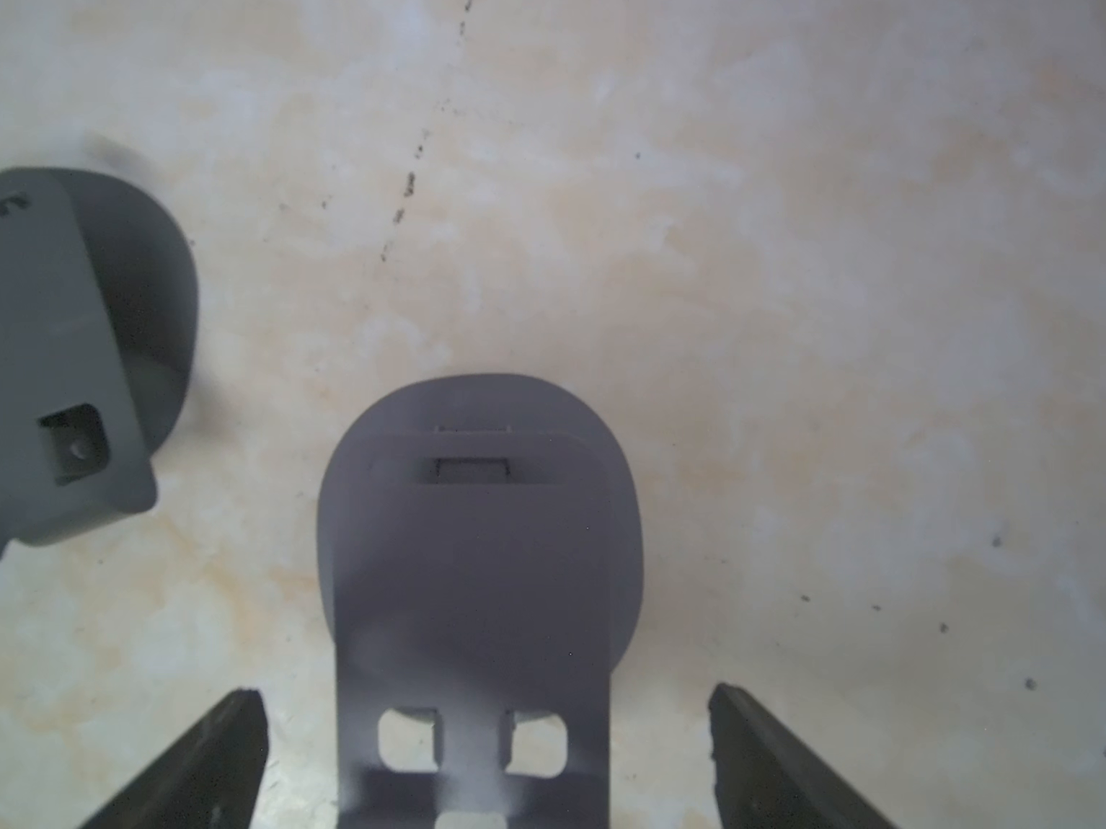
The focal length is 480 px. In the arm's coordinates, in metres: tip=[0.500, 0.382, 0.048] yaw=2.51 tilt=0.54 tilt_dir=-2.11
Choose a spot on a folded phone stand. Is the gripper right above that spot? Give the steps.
Folded phone stand: at (475, 564)
Spot straight below the gripper: (494, 683)
Offset right in the picture ≈ -0.004 m
Offset up in the picture ≈ 0.023 m
Picture right, in the arm's axes = (cos(yaw), sin(yaw)) = (cos(2.51), sin(2.51)) = (-0.807, 0.590)
Picture up, in the arm's axes = (-sin(yaw), cos(yaw)) = (-0.590, -0.807)
Move = offset right * picture right + offset up * picture up = -0.004 * (-0.807, 0.590) + 0.023 * (-0.590, -0.807) = (-0.010, -0.021) m
New position = tip + move = (0.500, 0.382) + (-0.010, -0.021) = (0.490, 0.361) m
Distance to move = sqrt((-0.010)^2 + (-0.021)^2) = 0.023 m
Lined up (within 0.02 m)? 0.023 >= 0.02, so no
